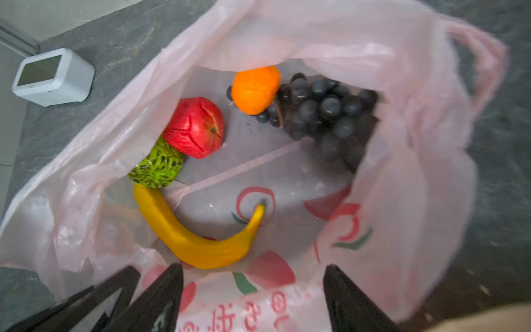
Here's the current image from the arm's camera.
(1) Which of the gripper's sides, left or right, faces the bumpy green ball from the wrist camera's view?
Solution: Left
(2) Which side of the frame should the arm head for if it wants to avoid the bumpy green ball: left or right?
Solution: Right
